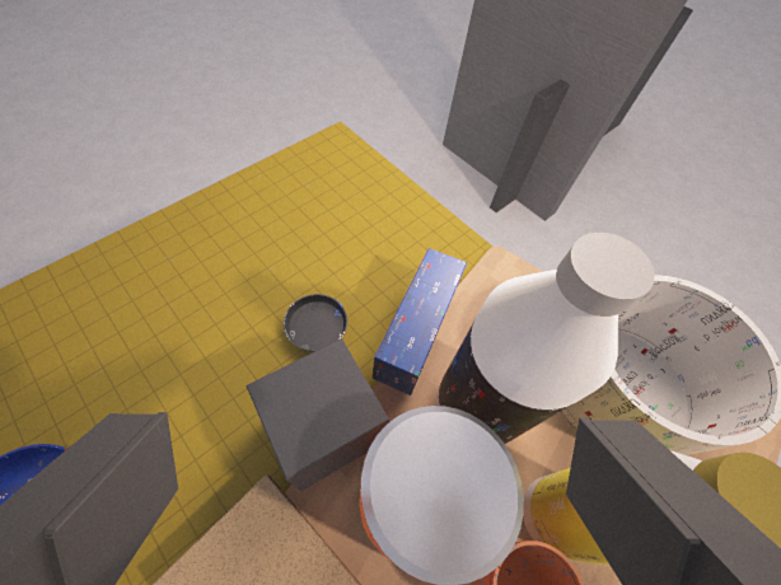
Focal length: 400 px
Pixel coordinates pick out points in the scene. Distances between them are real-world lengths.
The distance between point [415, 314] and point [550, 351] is 13.5cm.
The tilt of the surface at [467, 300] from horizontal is 0 deg.
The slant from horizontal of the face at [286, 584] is 0 deg.
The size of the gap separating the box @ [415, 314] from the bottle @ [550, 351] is 1.6cm.
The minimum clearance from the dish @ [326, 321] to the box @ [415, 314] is 3.6cm.
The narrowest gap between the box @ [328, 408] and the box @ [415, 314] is 1.8cm.
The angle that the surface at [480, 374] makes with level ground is 90 deg.
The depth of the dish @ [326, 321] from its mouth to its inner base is 0.7cm.
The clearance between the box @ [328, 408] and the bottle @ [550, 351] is 4.6cm.
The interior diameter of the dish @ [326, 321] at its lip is 5.1cm.
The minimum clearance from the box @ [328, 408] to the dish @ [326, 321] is 2.5cm.
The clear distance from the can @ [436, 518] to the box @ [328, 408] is 0.7cm.
